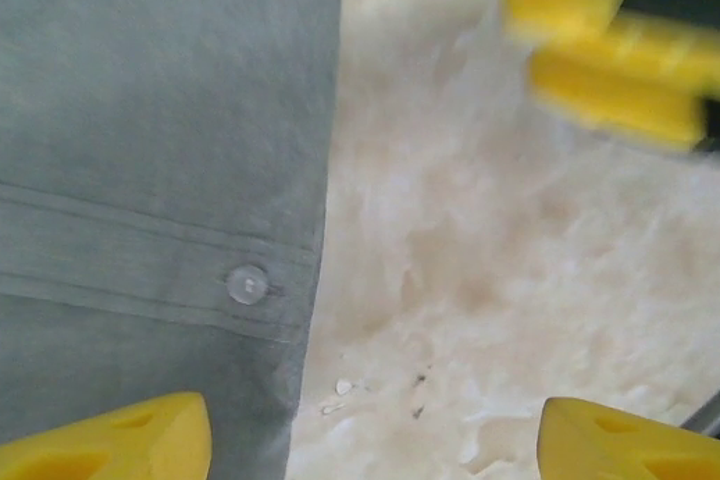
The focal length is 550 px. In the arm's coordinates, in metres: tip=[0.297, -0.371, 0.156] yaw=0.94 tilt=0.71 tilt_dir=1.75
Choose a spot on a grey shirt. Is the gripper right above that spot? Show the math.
Grey shirt: at (127, 217)
Going straight down, the gripper lands at: (195, 320)
Error right in the image ≈ -0.031 m
Error up in the image ≈ 0.038 m
Image right, in the arm's axes = (cos(yaw), sin(yaw)) = (cos(0.94), sin(0.94)) = (0.590, 0.808)
Image up, in the arm's axes = (-sin(yaw), cos(yaw)) = (-0.808, 0.590)
Move = error right · image right + error up · image up = -0.031 · (0.590, 0.808) + 0.038 · (-0.808, 0.590) = (-0.049, -0.003) m
New position = tip + move = (0.297, -0.371) + (-0.049, -0.003) = (0.248, -0.374) m
Distance to move = √((-0.049)² + (-0.003)²) = 0.049 m
Lined up (within 0.02 m)? 0.049 ≥ 0.02, so no
